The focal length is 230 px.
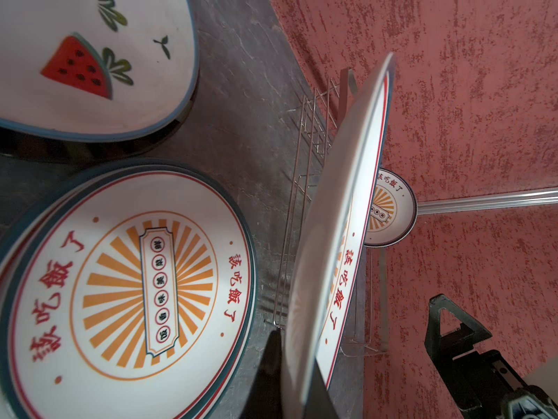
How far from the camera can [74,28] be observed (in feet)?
0.471

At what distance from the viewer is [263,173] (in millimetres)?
348

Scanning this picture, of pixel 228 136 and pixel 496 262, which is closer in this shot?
pixel 228 136

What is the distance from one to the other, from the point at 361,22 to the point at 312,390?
0.536 meters

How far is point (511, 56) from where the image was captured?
0.415 meters

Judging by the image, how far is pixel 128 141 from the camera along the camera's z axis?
0.169 metres

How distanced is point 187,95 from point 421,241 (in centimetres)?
88.9

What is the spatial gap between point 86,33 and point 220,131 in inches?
5.63

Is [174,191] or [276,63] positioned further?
[276,63]

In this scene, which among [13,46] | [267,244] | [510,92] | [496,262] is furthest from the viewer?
[496,262]

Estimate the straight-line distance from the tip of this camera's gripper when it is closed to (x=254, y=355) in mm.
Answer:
237

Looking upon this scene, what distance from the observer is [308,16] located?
1.443 feet

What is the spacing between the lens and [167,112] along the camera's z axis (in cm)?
17.9

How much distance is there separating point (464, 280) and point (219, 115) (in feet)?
2.767

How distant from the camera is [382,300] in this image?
2.668ft

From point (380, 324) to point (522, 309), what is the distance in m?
0.379

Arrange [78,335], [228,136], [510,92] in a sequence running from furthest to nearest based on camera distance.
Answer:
1. [510,92]
2. [228,136]
3. [78,335]

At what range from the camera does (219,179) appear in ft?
0.900

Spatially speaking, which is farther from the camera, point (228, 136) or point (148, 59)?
point (228, 136)

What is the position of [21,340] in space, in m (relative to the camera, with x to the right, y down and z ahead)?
(-0.123, 0.058, 0.118)

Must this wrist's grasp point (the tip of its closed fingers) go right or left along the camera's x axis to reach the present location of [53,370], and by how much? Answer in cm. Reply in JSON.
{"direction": "left", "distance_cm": 12.2}

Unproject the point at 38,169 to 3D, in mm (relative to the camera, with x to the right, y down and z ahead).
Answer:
(-146, -23, 148)

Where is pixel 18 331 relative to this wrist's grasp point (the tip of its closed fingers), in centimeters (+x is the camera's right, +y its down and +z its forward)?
(-12.6, 0.4, 2.2)

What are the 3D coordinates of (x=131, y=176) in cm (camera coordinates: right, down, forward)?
(-10.1, -2.1, 16.6)

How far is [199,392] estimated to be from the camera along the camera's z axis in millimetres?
195

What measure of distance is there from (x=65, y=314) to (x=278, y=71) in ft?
1.359

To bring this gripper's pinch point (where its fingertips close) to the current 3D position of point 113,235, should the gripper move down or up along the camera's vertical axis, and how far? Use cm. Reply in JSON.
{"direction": "up", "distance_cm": 3.4}
